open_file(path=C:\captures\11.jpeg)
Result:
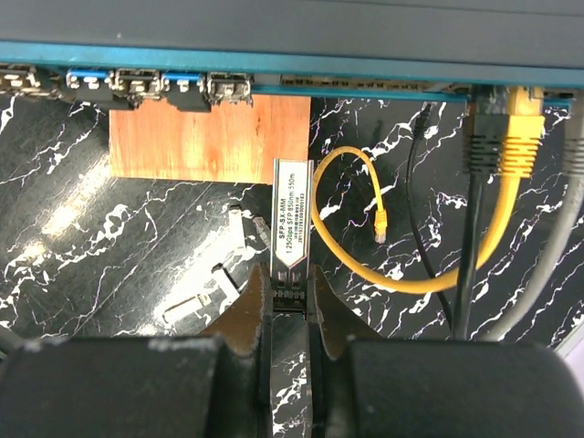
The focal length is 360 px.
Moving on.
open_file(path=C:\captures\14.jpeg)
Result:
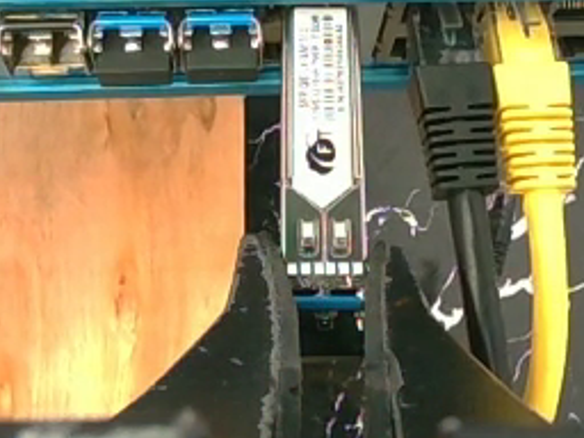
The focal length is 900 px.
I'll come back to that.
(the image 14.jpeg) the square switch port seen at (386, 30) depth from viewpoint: 16 centimeters
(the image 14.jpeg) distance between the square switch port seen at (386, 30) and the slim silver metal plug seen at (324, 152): 3 centimeters
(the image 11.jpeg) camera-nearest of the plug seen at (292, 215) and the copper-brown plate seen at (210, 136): The plug
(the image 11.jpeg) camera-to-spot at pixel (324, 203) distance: 44 centimeters
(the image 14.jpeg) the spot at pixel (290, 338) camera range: 11 centimeters
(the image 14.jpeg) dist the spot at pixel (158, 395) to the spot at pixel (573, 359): 41 centimeters
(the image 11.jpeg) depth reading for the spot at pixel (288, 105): 41 centimeters
